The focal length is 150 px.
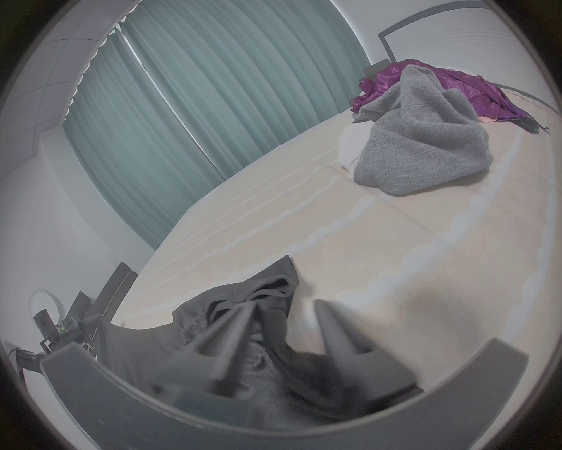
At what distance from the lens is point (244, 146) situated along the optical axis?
3.948ft

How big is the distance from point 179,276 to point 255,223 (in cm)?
19.4

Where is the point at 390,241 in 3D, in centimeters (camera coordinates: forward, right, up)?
(10.1, 8.4, -1.2)

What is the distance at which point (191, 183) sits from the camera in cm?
136.4

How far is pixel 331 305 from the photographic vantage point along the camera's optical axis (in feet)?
0.301

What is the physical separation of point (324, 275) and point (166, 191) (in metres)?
1.852

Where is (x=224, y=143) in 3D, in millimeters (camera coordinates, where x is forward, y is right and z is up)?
(1173, -489, 705)

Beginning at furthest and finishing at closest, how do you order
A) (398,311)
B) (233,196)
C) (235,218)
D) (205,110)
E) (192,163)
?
(192,163) > (205,110) > (233,196) > (235,218) > (398,311)

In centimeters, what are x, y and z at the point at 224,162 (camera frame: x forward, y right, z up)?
(126.9, -51.8, 56.8)

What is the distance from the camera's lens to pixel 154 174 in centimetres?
126.3

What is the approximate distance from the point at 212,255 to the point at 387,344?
0.255 m

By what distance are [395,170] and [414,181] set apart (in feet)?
0.074

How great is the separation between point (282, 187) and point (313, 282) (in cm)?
22.7

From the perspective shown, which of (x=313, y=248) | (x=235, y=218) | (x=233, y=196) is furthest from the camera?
(x=233, y=196)

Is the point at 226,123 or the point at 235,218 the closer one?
the point at 235,218

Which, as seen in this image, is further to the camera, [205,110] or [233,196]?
[205,110]

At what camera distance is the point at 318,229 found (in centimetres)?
15.6

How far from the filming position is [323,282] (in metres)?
0.108

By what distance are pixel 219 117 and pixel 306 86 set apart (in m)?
0.750

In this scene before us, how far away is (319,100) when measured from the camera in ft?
3.300

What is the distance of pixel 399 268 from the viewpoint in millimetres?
83

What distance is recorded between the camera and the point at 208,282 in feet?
0.623

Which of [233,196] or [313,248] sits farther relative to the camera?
[233,196]
